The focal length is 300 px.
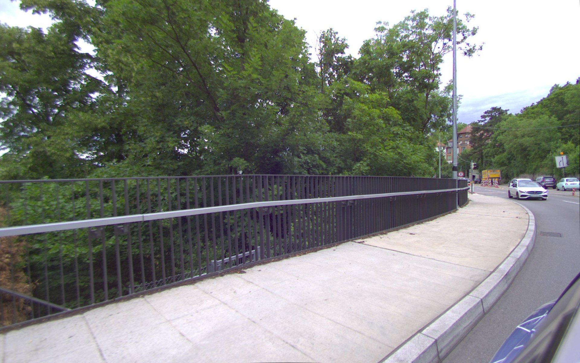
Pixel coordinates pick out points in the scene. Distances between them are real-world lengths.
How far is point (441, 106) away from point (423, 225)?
1299 cm

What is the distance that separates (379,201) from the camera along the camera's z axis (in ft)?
23.1

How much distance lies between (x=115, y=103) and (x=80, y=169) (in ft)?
18.2

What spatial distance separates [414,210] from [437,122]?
11845mm

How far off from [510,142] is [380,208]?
7804cm

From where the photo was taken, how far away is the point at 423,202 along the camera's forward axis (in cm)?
914

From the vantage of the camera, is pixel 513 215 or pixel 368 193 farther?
pixel 513 215

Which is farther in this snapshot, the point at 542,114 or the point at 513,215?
the point at 542,114

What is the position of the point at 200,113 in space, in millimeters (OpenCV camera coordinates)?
(-2758, -1990, 9623)

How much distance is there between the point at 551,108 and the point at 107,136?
79014 millimetres

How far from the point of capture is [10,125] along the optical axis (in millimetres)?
18712

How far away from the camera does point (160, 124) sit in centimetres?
718

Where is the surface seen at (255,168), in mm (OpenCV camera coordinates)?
(-793, -247, 7849)

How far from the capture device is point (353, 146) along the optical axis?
12.4 metres

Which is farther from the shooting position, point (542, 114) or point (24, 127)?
point (542, 114)

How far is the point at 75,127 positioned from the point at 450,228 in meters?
15.0

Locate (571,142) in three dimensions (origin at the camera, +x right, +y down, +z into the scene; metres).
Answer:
(43.94, -5.26, 46.09)

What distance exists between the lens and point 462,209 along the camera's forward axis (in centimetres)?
1260

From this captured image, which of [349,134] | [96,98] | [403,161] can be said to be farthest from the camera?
[349,134]

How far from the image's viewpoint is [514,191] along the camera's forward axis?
25.0m

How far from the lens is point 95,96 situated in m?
9.04

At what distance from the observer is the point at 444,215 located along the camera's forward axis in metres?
10.5

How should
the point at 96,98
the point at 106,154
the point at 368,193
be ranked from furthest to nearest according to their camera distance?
the point at 106,154 → the point at 96,98 → the point at 368,193
